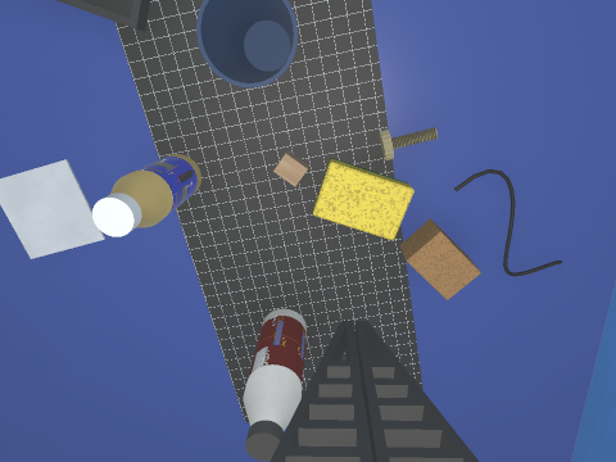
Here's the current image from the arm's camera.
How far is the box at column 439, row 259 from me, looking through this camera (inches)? The camera is separated from the box at column 439, row 259 by 15.8 inches.
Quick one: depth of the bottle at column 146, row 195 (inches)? The image puts the bottle at column 146, row 195 at a depth of 12.5 inches.
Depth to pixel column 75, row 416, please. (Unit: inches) Pixel column 75, row 416 sits 21.6 inches from the camera.
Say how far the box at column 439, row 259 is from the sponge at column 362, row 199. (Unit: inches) The segment joining the box at column 439, row 259 and the sponge at column 362, row 199 has a length of 3.8 inches.
